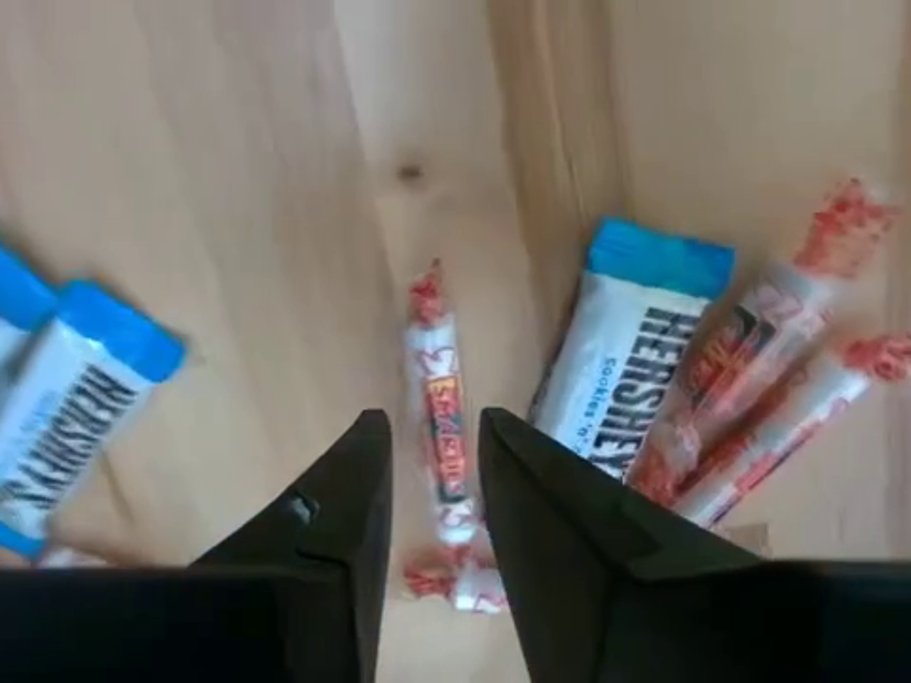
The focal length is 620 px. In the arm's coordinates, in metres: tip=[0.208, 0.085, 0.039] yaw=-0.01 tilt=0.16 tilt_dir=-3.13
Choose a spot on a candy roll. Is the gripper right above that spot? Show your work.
Candy roll: pixel (443, 406)
Going straight down, the gripper lands at: (466, 341)
Gap right in the image ≈ -0.005 m
Gap up in the image ≈ -0.017 m
Image right, in the arm's axes = (cos(yaw), sin(yaw)) = (cos(-0.01), sin(-0.01)) = (1.000, -0.010)
Image up, in the arm's axes = (-sin(yaw), cos(yaw)) = (0.010, 1.000)
Move = gap right * image right + gap up * image up = -0.005 * (1.000, -0.010) + (-0.017) * (0.010, 1.000) = (-0.005, -0.017) m
Target = tip + move = (0.208, 0.085) + (-0.005, -0.017) = (0.203, 0.068) m
Distance to move = sqrt((-0.005)^2 + (-0.017)^2) = 0.018 m
Lined up (within 0.02 m)? 0.018 < 0.02, so yes
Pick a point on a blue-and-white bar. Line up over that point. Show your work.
Blue-and-white bar: pixel (623, 370)
Going straight down, the gripper lands at: (466, 341)
Gap right in the image ≈ 0.037 m
Gap up in the image ≈ -0.003 m
Image right, in the arm's axes = (cos(yaw), sin(yaw)) = (cos(-0.01), sin(-0.01)) = (1.000, -0.010)
Image up, in the arm's axes = (-sin(yaw), cos(yaw)) = (0.010, 1.000)
Move = gap right * image right + gap up * image up = 0.037 * (1.000, -0.010) + (-0.003) * (0.010, 1.000) = (0.037, -0.003) m
Target = tip + move = (0.208, 0.085) + (0.037, -0.003) = (0.245, 0.082) m
Distance to move = sqrt(0.037^2 + (-0.003)^2) = 0.037 m
Already lined up (within 0.02 m)? 0.037 >= 0.02, so no
